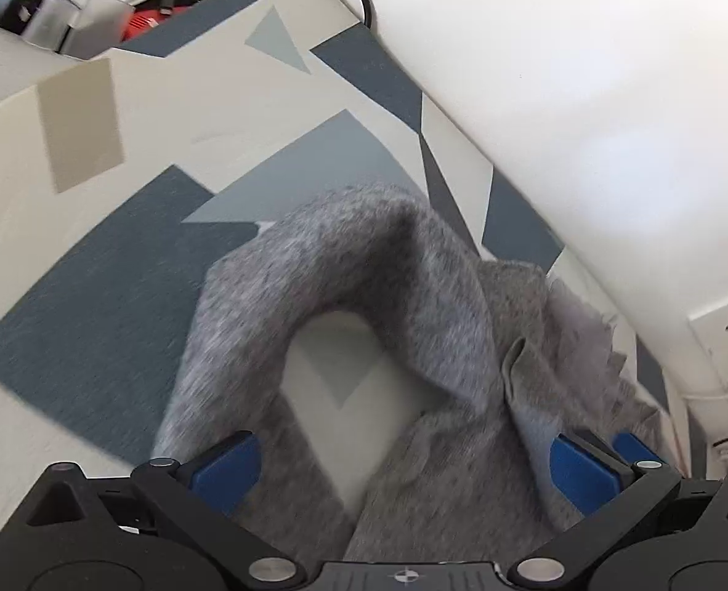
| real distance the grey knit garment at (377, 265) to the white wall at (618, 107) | 31.8cm. |
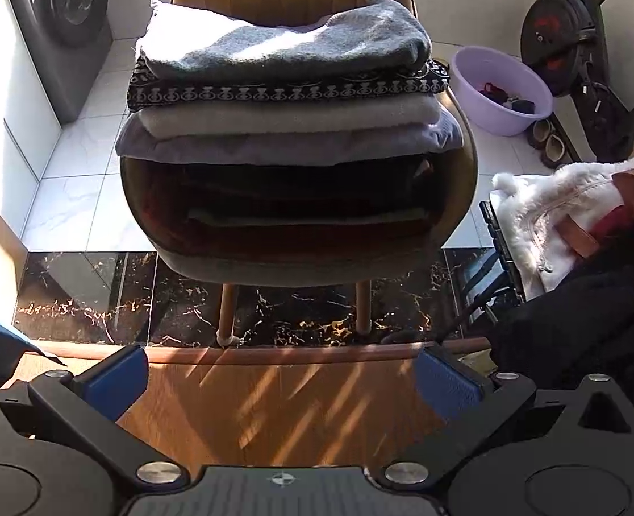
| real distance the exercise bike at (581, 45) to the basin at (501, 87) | 45.6cm. |
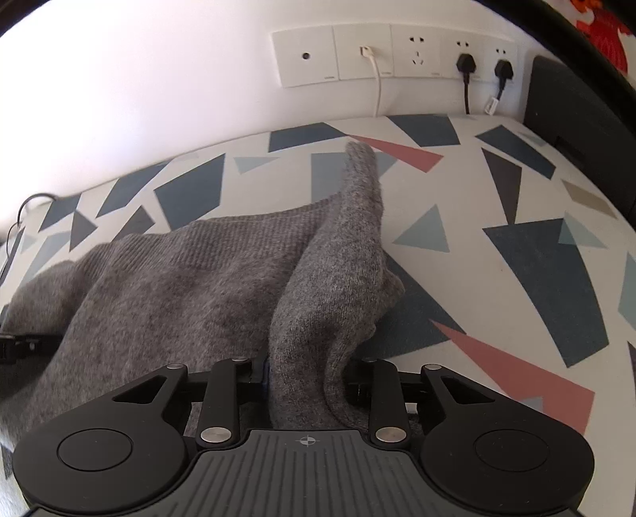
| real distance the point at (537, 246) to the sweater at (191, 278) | 29.4cm. |
